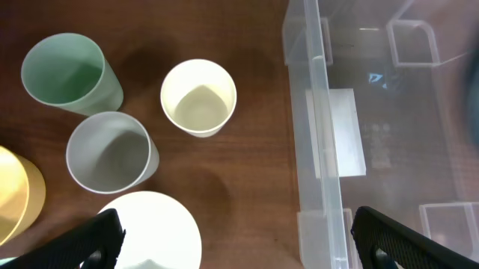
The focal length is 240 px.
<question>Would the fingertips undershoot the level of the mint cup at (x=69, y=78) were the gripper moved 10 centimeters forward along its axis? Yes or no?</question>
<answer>yes</answer>
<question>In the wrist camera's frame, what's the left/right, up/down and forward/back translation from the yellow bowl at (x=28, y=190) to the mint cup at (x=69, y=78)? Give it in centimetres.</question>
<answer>1.1 centimeters right, 12.4 centimeters up, 4.3 centimeters forward</answer>
